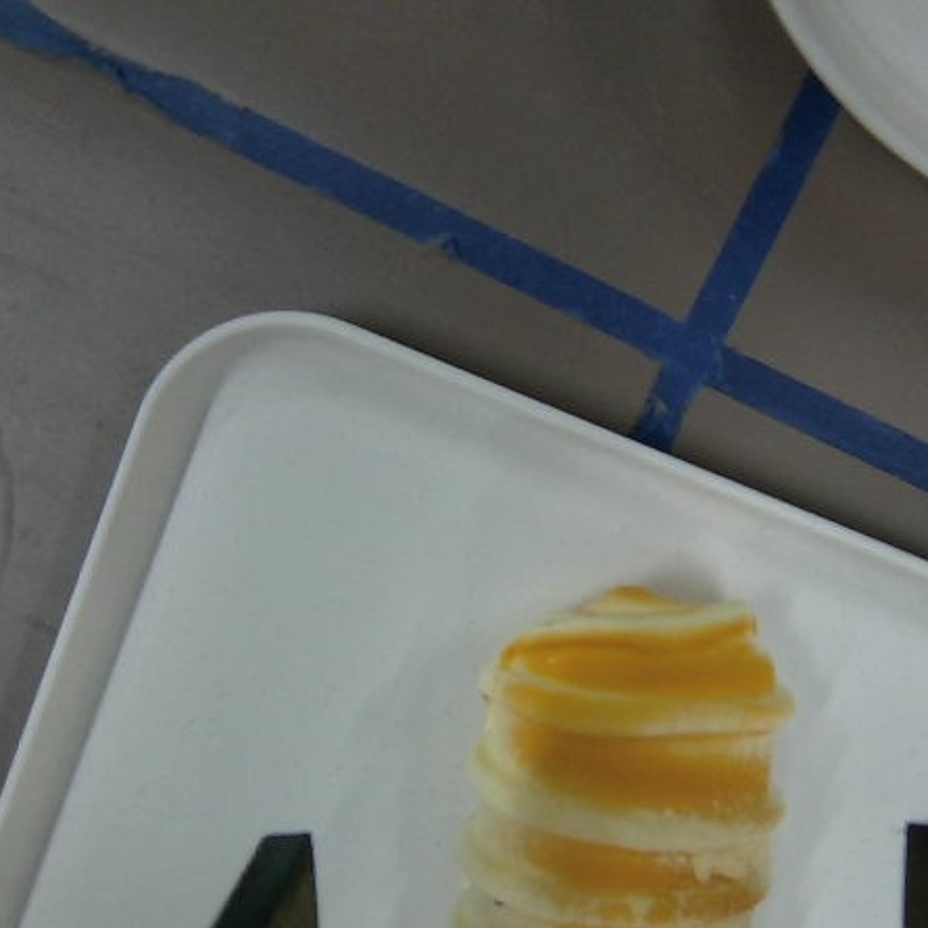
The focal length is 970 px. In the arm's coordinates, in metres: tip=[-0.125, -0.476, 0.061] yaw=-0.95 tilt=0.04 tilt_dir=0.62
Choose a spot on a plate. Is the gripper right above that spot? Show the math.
Plate: pixel (340, 516)
Where the gripper would land: (592, 783)
Gap right in the picture ≈ -0.054 m
Gap up in the picture ≈ 0.051 m
Picture right, in the arm's axes = (cos(yaw), sin(yaw)) = (cos(-0.95), sin(-0.95)) = (0.582, -0.813)
Picture up, in the arm's axes = (-sin(yaw), cos(yaw)) = (0.813, 0.582)
Move = gap right × picture right + gap up × picture up = -0.054 × (0.582, -0.813) + 0.051 × (0.813, 0.582) = (0.010, 0.074) m
New position = tip + move = (-0.125, -0.476) + (0.010, 0.074) = (-0.115, -0.402) m
Distance to move = √(0.010² + 0.074²) = 0.075 m
Lined up (within 0.02 m)? 0.075 ≥ 0.02, so no
